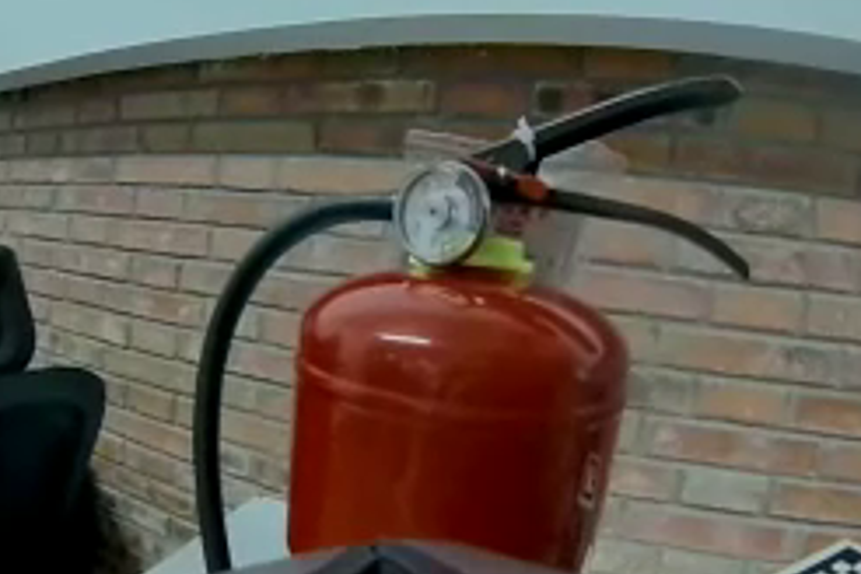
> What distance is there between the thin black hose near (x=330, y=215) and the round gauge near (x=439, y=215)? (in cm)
Best guess: 6.8 cm.
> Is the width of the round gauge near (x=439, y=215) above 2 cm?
Yes
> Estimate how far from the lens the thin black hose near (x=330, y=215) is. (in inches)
Looks like 9.2 in.
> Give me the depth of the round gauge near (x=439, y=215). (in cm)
Looks like 18.2 cm.
